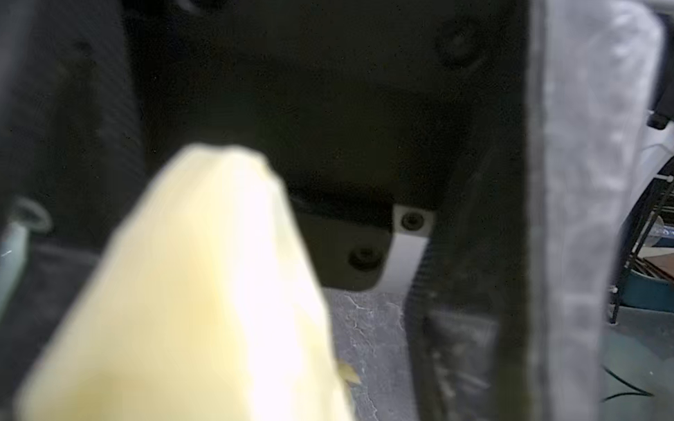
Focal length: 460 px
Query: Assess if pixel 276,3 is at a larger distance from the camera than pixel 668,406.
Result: no
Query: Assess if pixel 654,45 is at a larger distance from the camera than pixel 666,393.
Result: no
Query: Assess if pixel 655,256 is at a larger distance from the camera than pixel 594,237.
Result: yes
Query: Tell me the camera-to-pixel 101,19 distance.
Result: 71 millimeters
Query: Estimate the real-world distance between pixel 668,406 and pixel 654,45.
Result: 675 millimeters
